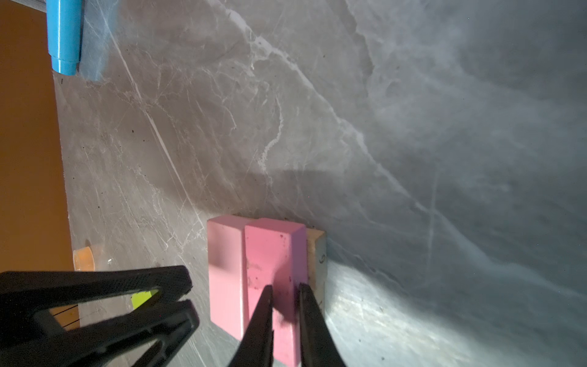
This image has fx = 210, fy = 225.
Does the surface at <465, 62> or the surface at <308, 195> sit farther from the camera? The surface at <308, 195>.
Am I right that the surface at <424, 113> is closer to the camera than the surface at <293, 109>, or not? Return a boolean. True
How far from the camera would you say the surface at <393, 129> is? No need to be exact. Around 4 inches.
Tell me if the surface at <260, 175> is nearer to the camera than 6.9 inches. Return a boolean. True
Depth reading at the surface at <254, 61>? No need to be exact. Around 5 inches.
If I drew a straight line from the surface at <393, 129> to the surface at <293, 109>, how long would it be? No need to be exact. Around 2 inches.
